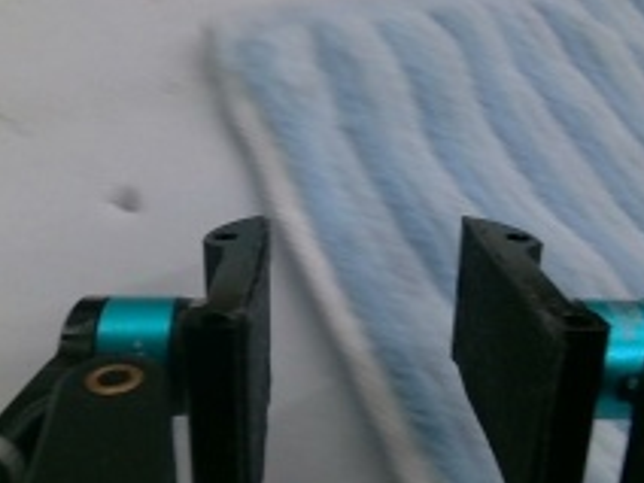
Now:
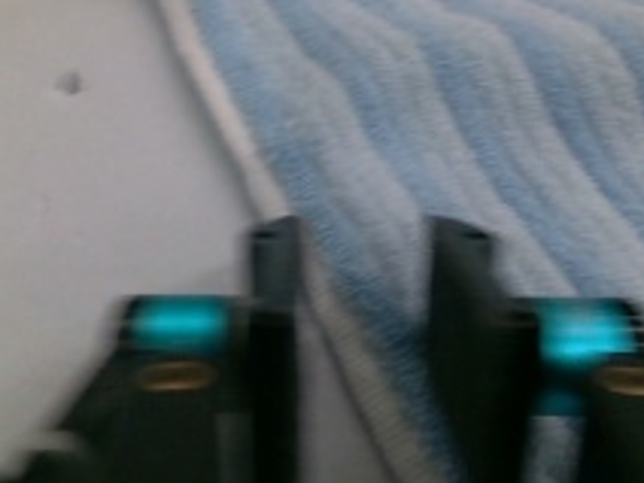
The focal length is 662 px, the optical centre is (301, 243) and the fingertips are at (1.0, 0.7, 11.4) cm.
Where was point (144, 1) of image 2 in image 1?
[228, 133]
